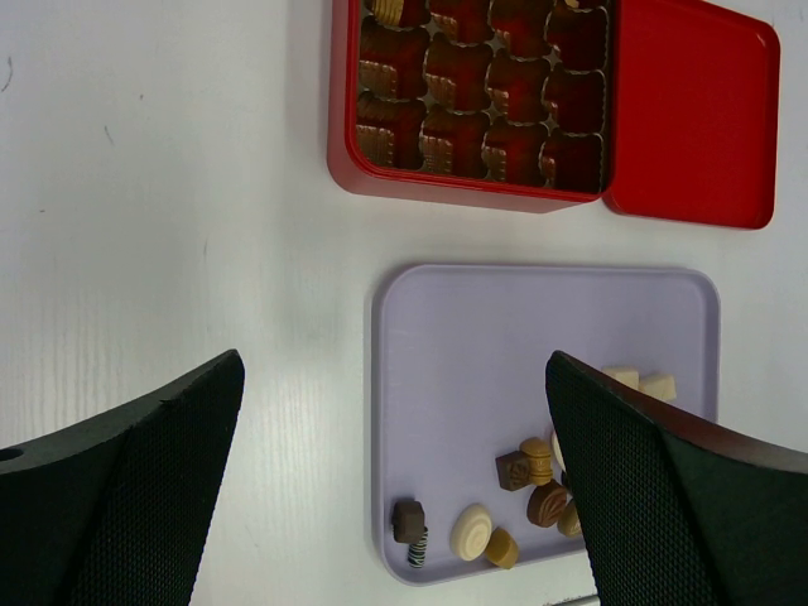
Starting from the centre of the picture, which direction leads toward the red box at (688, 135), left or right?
right

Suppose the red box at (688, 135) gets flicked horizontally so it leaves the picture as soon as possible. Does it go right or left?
right

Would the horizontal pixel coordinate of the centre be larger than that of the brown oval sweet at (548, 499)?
no

